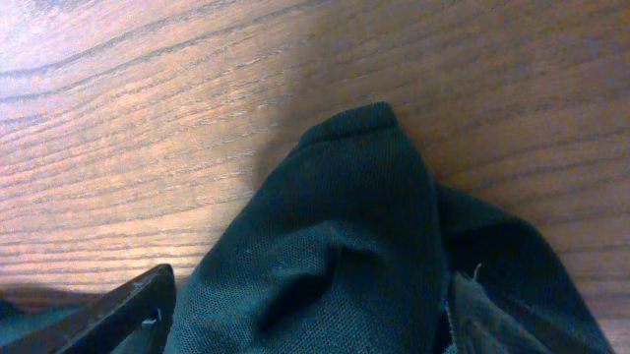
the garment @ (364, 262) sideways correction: 16 millimetres right.
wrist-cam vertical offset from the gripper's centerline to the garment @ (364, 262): 9 millimetres up.
